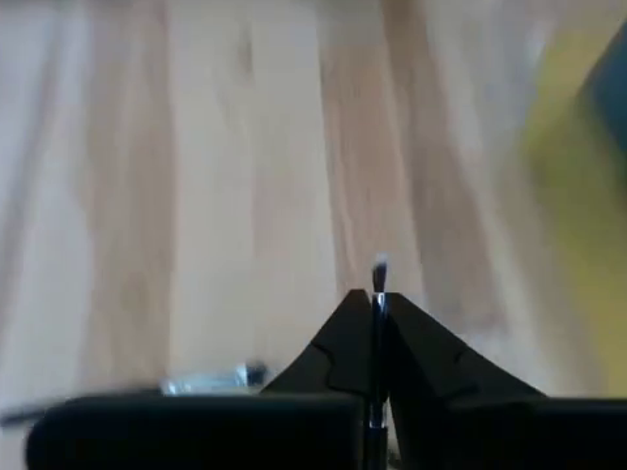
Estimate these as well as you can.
Prompt: the camera and the spot at [346, 114] more than 10 cm apart?
Response: Yes.

Prompt: Pick the farther one: the spot at [312, 39] or the spot at [144, 311].
Response: The spot at [312, 39].

Prompt: When you look at this photo, can you tell me which of the two, the spot at [221, 95] or the spot at [514, 398], is positioned farther away from the camera that took it?
Response: The spot at [221, 95].

Prompt: At what distance from the camera does the spot at [453, 109] appear (cm)? Roughly is fine.
Response: Approximately 24 cm.

Prompt: Could you tell me how far apart the spot at [162, 414] and the spot at [453, 109] really are (cm)? Roughly is fine.
Response: Approximately 24 cm.

Prompt: What depth does the camera see the spot at [162, 414] at (cm)? Roughly is fine.
Response: Approximately 4 cm.

